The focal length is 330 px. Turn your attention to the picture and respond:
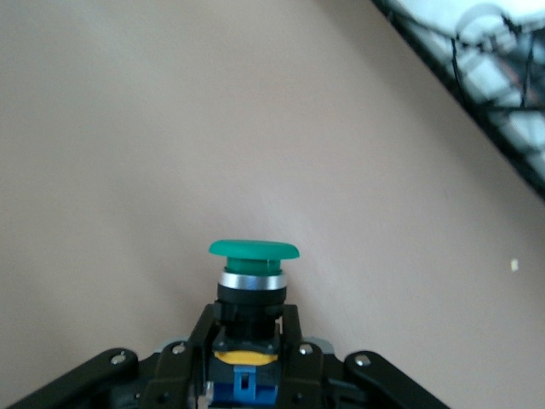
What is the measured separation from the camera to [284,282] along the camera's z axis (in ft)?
0.45

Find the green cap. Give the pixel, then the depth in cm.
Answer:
(255, 250), 12.9 cm

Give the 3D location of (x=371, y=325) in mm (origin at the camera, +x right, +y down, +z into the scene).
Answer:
(79, 97, 266)

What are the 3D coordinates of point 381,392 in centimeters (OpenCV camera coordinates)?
(3.1, 5.4, 9.5)

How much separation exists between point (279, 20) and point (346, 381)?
305 mm

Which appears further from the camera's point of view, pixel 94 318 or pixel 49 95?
pixel 49 95

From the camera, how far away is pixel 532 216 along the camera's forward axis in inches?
11.03

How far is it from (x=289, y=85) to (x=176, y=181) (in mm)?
132

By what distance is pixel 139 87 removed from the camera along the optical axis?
0.29m

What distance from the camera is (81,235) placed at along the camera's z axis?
27.5 cm

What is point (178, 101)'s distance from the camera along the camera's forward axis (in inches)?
11.54

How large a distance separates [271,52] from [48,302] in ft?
0.94

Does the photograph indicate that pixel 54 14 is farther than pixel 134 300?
Yes

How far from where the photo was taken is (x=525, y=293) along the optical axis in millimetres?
270

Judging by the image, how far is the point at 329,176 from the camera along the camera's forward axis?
284 mm

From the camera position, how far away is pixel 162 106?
11.52 inches

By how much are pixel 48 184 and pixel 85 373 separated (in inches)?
9.24

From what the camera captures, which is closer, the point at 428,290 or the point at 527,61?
the point at 428,290
